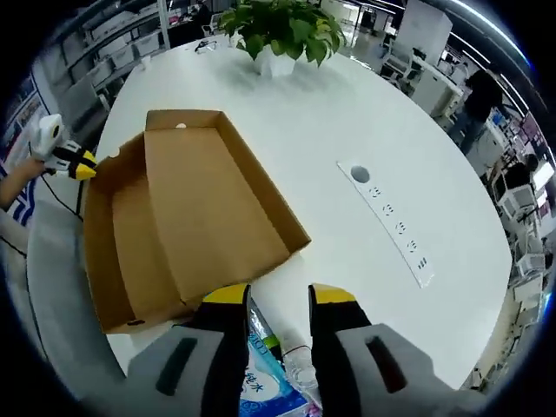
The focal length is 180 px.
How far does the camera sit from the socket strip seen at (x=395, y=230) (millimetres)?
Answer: 275mm
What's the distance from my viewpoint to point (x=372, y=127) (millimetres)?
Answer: 399mm
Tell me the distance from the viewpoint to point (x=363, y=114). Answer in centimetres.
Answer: 42.3cm
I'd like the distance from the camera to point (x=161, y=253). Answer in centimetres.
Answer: 23.9cm
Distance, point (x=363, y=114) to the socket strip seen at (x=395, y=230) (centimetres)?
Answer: 33.4cm
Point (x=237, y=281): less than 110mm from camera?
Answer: No
